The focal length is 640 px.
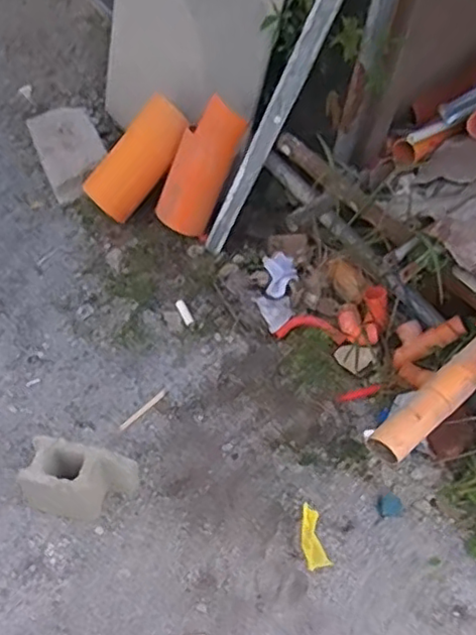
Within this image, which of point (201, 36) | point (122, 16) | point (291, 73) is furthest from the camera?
point (122, 16)

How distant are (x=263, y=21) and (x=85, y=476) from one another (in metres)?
1.182

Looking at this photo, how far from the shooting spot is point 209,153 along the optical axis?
1.860 m

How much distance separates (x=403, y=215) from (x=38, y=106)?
1360 mm

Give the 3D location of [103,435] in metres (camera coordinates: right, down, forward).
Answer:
(-0.366, 0.322, 1.683)

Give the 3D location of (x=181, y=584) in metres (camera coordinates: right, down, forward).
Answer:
(-0.138, 0.645, 1.452)

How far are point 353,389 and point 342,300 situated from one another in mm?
272

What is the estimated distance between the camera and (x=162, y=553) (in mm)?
1494

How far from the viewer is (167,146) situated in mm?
1966

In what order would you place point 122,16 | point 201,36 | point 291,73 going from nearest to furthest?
point 291,73, point 201,36, point 122,16

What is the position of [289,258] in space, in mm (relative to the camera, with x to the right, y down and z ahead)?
(153, -166, 1958)

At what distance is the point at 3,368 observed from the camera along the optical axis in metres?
1.766

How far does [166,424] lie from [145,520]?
0.276 metres

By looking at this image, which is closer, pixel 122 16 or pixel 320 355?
pixel 320 355

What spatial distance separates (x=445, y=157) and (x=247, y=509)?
1.097 metres

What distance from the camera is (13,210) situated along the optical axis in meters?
2.069

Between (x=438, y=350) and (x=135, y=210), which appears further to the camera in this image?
(x=135, y=210)

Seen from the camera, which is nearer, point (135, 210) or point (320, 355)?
point (320, 355)

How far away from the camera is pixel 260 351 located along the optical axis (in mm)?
1816

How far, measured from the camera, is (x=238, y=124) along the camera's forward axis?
1812mm

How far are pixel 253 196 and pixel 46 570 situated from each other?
129.3cm

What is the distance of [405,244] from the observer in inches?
64.02

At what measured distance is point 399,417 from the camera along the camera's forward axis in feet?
4.461
